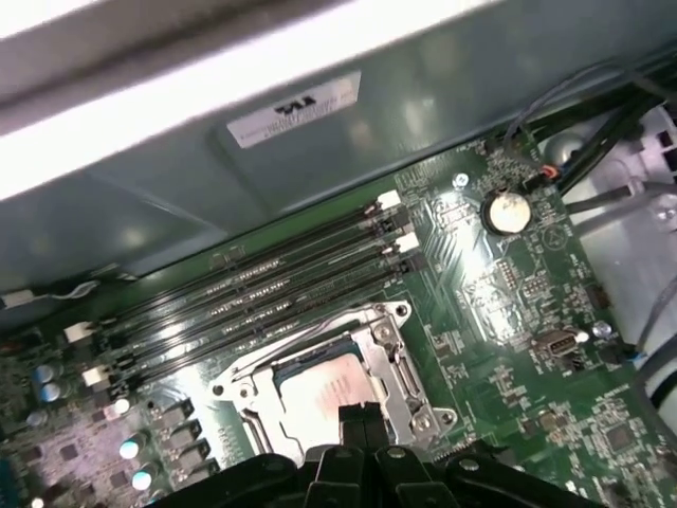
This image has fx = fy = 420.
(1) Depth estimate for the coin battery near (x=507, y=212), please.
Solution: 20.0 cm
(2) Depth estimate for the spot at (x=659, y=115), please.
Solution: 20.9 cm
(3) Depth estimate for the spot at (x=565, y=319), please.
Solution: 20.5 cm
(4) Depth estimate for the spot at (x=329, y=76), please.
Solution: 8.2 cm
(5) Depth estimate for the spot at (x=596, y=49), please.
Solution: 14.9 cm
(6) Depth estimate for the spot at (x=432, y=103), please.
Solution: 12.9 cm
